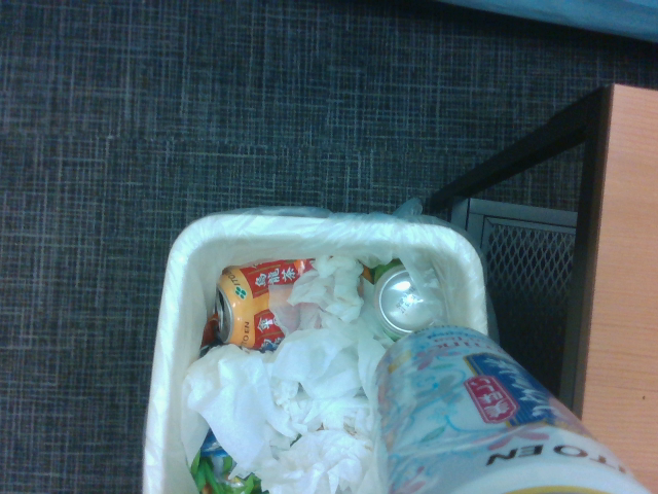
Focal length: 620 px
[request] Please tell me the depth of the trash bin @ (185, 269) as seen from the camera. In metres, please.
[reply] about 0.397 metres
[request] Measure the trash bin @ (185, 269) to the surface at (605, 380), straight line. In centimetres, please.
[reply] about 25.5 centimetres
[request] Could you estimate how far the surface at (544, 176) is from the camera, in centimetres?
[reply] about 77.5 centimetres
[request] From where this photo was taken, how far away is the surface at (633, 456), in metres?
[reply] about 0.344 metres
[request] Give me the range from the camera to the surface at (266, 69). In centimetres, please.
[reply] about 72.8 centimetres
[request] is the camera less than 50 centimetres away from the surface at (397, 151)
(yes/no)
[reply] no
